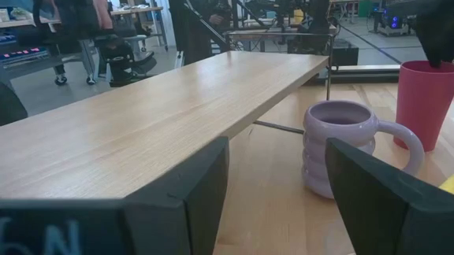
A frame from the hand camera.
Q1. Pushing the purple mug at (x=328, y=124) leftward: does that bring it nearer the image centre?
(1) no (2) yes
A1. (2)

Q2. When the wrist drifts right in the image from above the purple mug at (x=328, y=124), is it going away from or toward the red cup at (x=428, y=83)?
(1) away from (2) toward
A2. (2)

